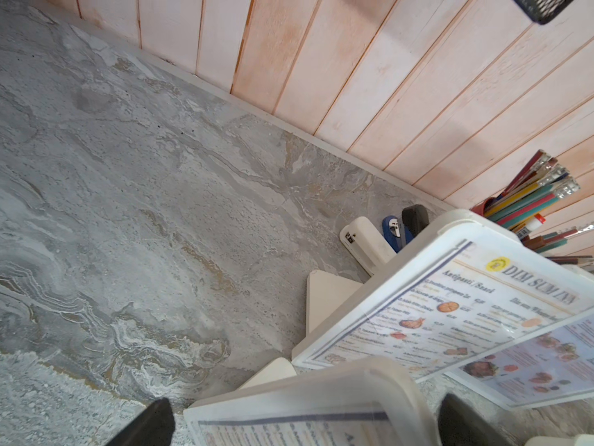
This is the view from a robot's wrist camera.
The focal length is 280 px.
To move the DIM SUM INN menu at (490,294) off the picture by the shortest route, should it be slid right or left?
right
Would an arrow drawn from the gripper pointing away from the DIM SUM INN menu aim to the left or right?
left
